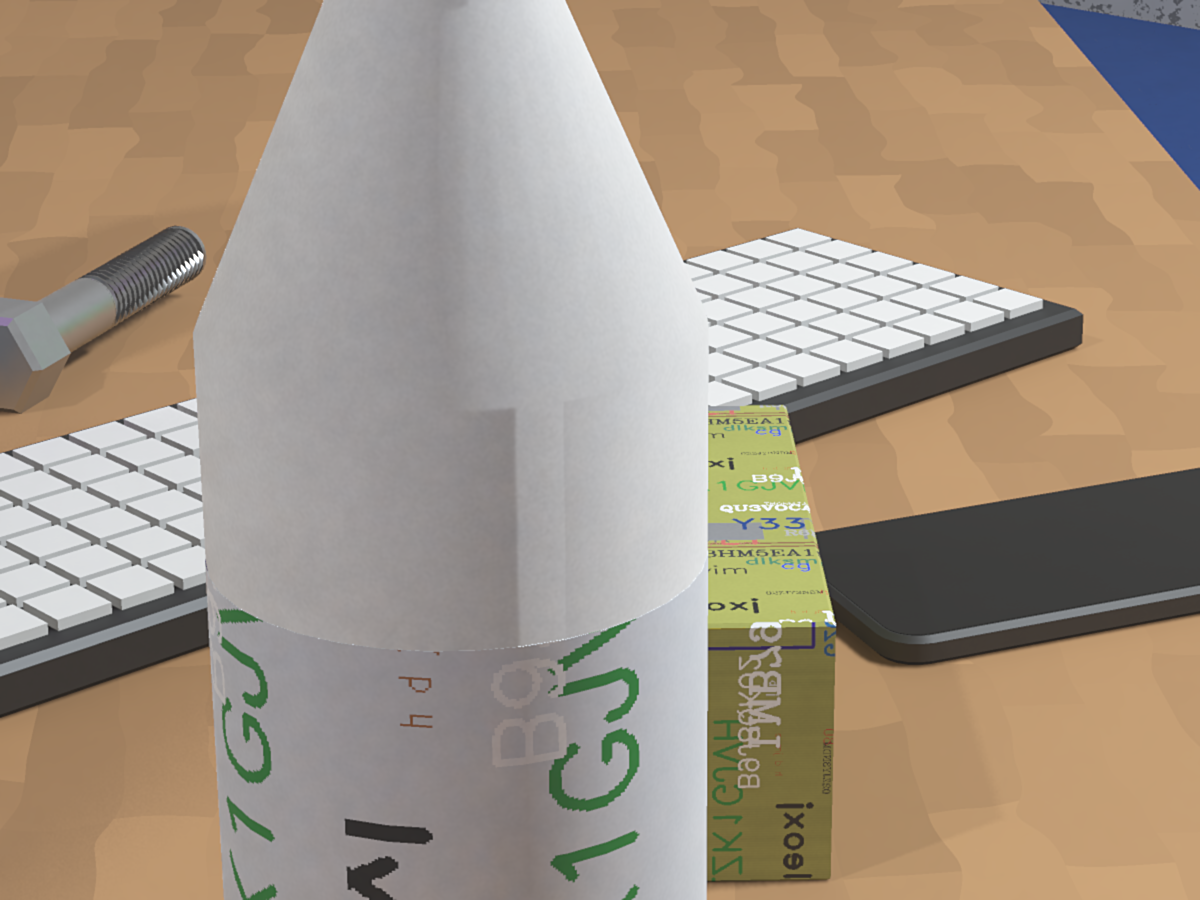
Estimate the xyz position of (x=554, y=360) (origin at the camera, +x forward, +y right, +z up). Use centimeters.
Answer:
(43.2, -0.6, 1.2)

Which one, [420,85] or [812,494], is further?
[812,494]

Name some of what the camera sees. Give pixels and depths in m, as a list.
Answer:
- bolt (87,312): 1.006 m

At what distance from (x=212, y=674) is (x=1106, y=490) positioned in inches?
17.95

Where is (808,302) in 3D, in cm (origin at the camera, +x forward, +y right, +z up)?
(101.9, 6.8, 4.8)

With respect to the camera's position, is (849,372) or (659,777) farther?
(849,372)

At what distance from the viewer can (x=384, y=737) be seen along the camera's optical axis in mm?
447

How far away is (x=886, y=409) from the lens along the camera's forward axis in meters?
0.966

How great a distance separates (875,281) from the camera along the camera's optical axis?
1039 mm

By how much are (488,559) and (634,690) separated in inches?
1.33

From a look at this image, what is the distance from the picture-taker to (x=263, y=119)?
131.0 centimetres

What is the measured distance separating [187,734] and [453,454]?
0.346 m

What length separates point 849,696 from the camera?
778mm

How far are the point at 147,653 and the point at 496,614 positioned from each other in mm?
368

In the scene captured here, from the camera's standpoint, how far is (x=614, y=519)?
1.456 feet

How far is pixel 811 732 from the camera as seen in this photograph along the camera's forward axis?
676 mm

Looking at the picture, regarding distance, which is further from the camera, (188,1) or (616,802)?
(188,1)

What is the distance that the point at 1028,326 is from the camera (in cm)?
100.6
